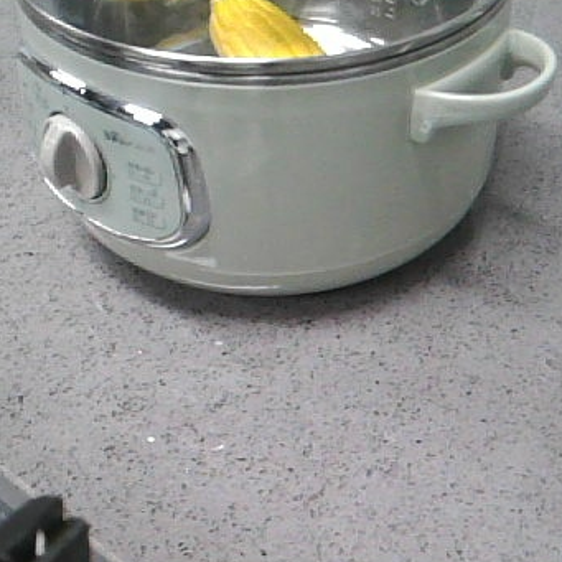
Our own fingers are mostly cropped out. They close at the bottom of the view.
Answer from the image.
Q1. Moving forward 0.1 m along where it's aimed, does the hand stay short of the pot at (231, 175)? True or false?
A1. True

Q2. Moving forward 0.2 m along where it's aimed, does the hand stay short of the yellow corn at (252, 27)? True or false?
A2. True

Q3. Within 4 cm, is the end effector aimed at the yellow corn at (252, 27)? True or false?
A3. False

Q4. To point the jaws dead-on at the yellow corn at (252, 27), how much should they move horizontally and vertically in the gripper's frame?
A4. 0.035 m left, 0.067 m up

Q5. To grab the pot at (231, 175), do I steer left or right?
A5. Left

